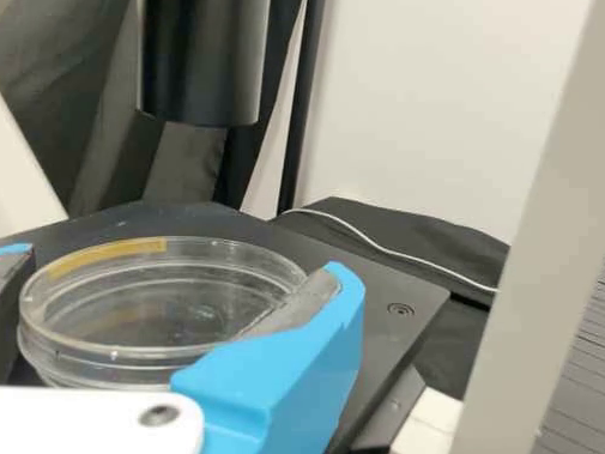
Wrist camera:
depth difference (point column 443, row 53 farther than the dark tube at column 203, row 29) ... 72.9 centimeters
